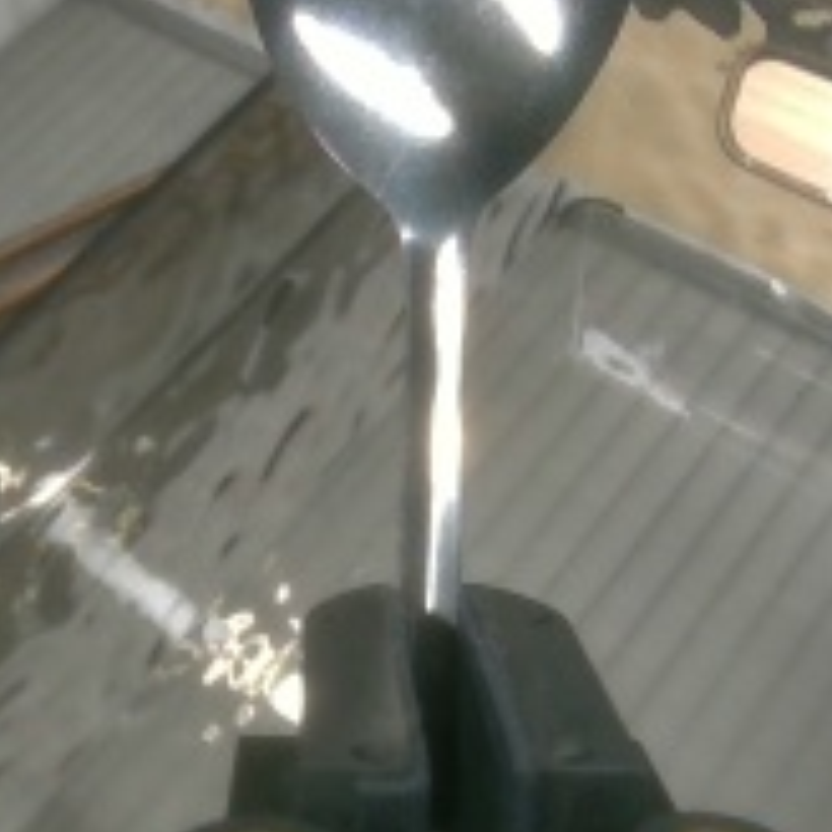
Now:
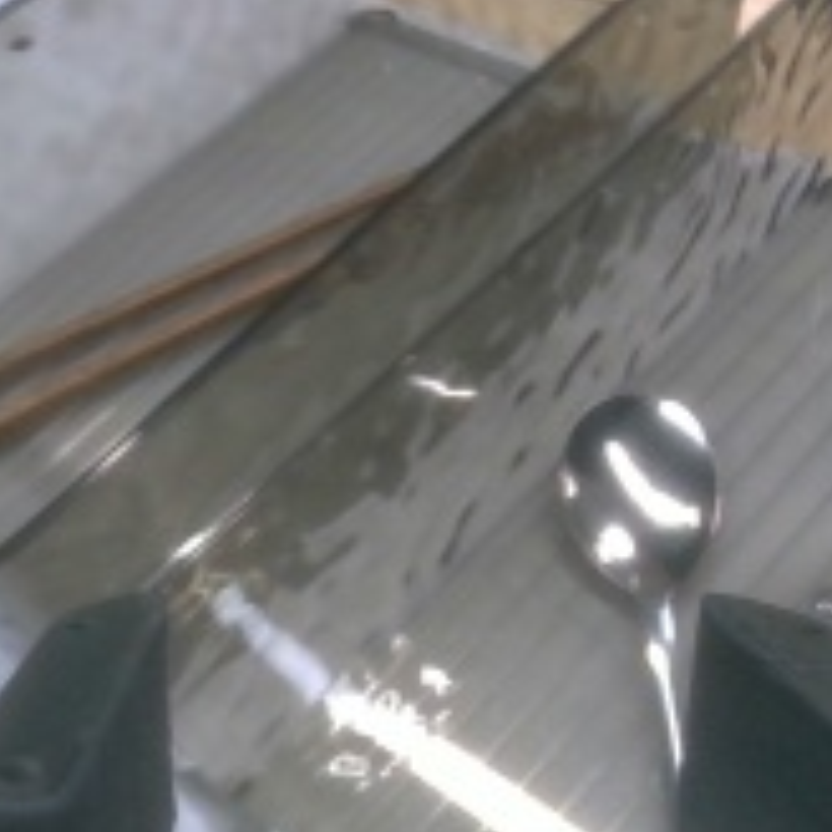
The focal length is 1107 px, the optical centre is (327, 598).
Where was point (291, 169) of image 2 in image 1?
[0, 171]
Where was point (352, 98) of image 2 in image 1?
[70, 84]
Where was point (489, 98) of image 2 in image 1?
[220, 89]
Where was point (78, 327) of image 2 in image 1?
out of view
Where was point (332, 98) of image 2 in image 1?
[47, 83]
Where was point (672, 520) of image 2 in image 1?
hidden
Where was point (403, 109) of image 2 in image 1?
[126, 98]
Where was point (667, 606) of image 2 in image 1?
hidden
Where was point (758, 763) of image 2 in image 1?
on the gripper
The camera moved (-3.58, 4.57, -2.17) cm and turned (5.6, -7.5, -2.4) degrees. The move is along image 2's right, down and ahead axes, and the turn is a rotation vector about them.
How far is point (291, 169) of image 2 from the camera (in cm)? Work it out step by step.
In image 1: (0, 171)
Lens distortion: small
With the camera's turn undone = (0, 171) rotated by (-5.6, 7.5, 2.4) degrees = (175, 292)
Parallax in y = 292 - 169 = 123 px
Pixels from centre = 292 - 598 = -306 px
Depth = (focal length * move down - pixels from centre * move ahead) / parallax = (1107 * 4.57 - (-306) * (-2.17)) / 123 = (5058.99 - 664.02) / 123 = 4394.97 / 123 = 35.7 cm
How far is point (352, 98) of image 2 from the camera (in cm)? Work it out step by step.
In image 1: (70, 84)
Lens distortion: small
With the camera's turn undone = (70, 84) rotated by (-5.6, 7.5, 2.4) degrees = (244, 212)
Parallax in y = 212 - 98 = 114 px
Pixels from centre = 212 - 598 = -386 px
Depth = (focal length * move down - pixels from centre * move ahead) / parallax = (1107 * 4.57 - (-386) * (-2.17)) / 114 = (5058.99 - 837.62) / 114 = 4221.37 / 114 = 37.0 cm
